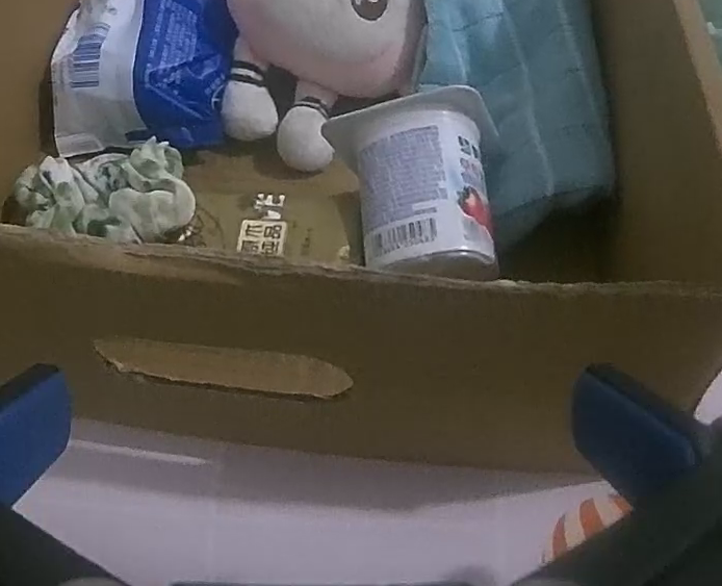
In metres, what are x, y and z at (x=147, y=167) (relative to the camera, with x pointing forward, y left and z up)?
(0.285, 0.081, 0.047)

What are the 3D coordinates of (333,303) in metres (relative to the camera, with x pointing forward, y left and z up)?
(0.193, 0.007, -0.003)

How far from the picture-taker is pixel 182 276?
192 mm

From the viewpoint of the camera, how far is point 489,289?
0.181 meters

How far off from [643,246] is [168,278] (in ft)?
0.509

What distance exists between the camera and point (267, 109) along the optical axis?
34.4 cm

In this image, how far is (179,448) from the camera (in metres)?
0.276

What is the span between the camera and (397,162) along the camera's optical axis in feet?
0.917

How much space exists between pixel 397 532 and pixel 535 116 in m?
0.172

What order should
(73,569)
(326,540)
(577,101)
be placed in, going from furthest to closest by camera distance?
(577,101) > (326,540) > (73,569)

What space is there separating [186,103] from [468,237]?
0.150m

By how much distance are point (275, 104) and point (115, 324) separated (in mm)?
171

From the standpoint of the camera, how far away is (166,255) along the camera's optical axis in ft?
0.627

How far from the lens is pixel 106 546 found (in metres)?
0.254

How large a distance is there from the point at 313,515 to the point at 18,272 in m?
0.129

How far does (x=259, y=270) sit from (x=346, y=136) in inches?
4.93

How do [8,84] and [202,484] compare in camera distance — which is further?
[8,84]

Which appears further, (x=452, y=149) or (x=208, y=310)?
(x=452, y=149)

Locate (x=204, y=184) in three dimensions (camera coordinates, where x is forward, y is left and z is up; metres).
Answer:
(0.346, 0.070, 0.048)

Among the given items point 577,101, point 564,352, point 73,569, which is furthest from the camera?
point 577,101

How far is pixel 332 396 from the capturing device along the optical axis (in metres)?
0.236

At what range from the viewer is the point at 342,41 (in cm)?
32.7

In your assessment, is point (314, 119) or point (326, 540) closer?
point (326, 540)
